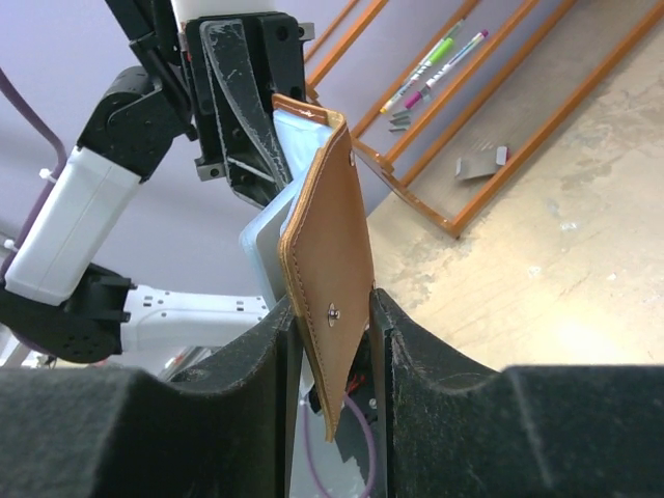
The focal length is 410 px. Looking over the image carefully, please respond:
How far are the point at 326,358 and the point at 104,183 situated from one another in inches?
11.42

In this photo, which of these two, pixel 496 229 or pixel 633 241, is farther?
pixel 496 229

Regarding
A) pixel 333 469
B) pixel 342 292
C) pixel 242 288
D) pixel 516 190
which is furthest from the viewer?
pixel 242 288

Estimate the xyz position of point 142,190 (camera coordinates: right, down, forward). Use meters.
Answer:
(-0.322, -0.105, 0.663)

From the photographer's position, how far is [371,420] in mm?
533

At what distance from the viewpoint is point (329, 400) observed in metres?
0.137

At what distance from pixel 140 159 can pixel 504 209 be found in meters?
0.467

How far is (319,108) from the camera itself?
18.3 cm

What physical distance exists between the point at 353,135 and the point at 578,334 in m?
0.423

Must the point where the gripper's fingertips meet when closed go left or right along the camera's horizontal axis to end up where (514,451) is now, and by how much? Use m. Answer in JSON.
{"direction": "right", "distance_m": 0.016}

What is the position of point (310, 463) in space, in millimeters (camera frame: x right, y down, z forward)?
(-40, 294, 570)

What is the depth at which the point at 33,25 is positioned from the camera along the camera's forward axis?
0.515 m

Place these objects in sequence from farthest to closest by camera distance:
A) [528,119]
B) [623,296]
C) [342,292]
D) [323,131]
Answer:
[528,119] → [623,296] → [323,131] → [342,292]

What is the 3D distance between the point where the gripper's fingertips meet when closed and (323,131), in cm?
7.7

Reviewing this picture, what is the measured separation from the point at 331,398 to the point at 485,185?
0.514 m

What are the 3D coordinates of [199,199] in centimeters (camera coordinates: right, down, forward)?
(-24.1, -9.5, 70.3)

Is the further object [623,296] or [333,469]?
[333,469]

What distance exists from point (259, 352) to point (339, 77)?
649 millimetres

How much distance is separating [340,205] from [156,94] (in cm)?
21.1

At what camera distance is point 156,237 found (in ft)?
2.342

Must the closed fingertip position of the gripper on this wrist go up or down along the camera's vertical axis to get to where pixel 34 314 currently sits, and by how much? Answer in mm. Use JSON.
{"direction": "down", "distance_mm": 42}

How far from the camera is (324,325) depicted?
13.7 centimetres

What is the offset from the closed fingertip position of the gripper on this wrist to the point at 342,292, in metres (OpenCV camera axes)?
(0.003, -0.001, 0.008)

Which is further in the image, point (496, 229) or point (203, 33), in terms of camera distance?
point (496, 229)

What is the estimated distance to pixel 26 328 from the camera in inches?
15.39

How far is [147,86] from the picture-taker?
12.01 inches

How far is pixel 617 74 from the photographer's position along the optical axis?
1.825 ft
